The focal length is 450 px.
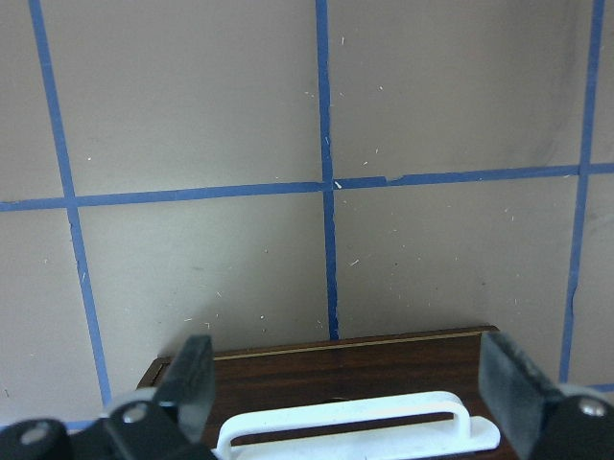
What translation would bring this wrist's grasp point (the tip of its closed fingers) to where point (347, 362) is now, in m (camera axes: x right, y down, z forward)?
(0.019, 0.085, 0.255)

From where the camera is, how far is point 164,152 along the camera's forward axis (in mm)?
408

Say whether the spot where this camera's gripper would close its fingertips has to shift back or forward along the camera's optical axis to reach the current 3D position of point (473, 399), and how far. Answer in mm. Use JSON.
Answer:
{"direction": "forward", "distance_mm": 188}

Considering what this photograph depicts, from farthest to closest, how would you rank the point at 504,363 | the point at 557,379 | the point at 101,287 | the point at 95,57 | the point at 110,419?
the point at 557,379
the point at 101,287
the point at 95,57
the point at 504,363
the point at 110,419

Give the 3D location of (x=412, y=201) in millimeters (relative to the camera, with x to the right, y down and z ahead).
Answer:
(92, -26, 426)

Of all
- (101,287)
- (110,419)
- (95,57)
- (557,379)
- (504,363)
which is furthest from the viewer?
(557,379)

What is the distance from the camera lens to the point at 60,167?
1.337 feet

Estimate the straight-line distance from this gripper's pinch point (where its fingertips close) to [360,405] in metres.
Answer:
0.149

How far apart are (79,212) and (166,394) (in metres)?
0.364

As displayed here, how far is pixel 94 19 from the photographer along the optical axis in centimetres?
37.9

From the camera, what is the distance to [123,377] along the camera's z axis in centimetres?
45.9

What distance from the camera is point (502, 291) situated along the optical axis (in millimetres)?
451

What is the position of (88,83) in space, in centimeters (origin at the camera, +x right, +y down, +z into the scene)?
(-19.8, -12.7, 39.1)

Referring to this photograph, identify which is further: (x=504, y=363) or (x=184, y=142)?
(x=184, y=142)

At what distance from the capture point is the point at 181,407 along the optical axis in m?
0.112

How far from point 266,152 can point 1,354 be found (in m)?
0.337

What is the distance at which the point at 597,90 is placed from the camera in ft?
1.333

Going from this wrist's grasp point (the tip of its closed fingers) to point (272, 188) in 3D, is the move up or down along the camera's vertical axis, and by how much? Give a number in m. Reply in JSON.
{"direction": "up", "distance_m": 0.077}

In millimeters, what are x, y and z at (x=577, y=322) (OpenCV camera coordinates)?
(271, 97, 462)

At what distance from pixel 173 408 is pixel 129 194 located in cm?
34.5

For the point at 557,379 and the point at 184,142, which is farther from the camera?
the point at 557,379

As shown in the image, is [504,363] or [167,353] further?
[167,353]

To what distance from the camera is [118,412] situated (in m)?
0.097

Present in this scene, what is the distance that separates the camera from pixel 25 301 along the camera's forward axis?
0.437 m

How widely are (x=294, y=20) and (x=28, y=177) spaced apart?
0.915 ft

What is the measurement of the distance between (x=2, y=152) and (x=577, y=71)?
0.523 meters

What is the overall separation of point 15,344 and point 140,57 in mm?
310
